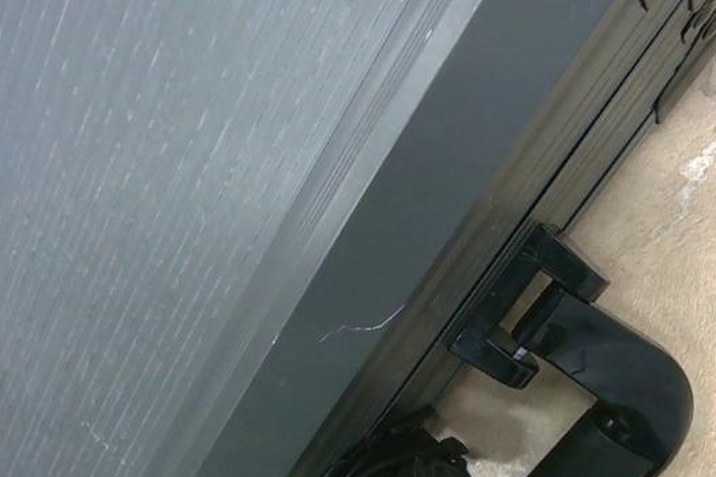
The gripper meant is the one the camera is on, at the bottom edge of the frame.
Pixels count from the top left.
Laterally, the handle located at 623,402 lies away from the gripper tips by 50 millimeters right.
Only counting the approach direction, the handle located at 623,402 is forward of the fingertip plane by 12 millimeters.
